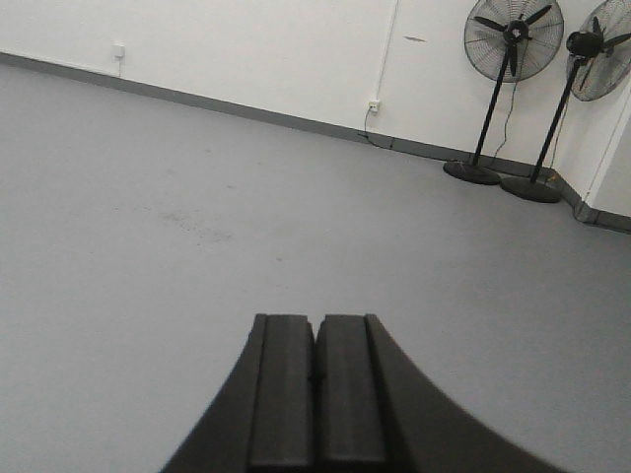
As for the point at (108,81) and the point at (53,413), the farther away is the point at (108,81).
As for the point at (622,223) and the point at (68,389), the farther away is the point at (622,223).
As for the point at (502,203) and the point at (74,51), the farther away is the point at (74,51).
The camera sees the point at (487,255) at a depth of 2.30 metres.
Measured point to point, the point at (487,255) and the point at (502,203) are 0.83 metres apart.
